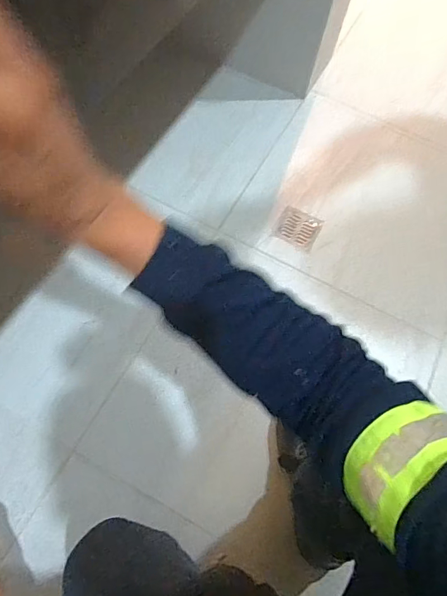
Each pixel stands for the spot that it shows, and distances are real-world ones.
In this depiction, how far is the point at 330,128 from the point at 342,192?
0.212m

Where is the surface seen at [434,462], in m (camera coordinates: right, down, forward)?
(0.123, 0.096, 0.246)

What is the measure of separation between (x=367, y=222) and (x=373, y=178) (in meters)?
0.143

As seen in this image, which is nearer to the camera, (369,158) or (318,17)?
(318,17)

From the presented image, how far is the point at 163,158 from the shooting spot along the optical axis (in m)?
1.195

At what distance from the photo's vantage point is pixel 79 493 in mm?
820

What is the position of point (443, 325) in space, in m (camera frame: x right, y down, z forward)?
(0.535, 0.067, 1.032)

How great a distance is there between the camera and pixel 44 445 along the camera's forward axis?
2.819 ft

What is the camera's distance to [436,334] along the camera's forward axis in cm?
102.4

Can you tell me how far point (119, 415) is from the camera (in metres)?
0.896

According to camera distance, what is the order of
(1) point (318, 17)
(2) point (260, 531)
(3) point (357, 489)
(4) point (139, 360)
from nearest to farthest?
(3) point (357, 489) < (2) point (260, 531) < (4) point (139, 360) < (1) point (318, 17)

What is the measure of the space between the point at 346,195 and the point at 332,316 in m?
0.377

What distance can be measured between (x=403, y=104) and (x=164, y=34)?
0.795 metres

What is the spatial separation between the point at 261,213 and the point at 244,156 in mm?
200

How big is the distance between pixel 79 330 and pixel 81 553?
502 mm

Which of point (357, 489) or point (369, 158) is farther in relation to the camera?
point (369, 158)

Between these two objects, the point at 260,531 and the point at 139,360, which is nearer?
the point at 260,531

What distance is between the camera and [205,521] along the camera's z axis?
815 millimetres

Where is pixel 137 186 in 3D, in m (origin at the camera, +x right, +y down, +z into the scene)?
(-0.236, -0.304, 1.156)

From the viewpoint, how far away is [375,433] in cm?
27.8

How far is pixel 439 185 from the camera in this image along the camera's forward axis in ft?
4.088

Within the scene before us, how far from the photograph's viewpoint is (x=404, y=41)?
1841 millimetres

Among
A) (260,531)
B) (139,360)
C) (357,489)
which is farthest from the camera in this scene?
(139,360)
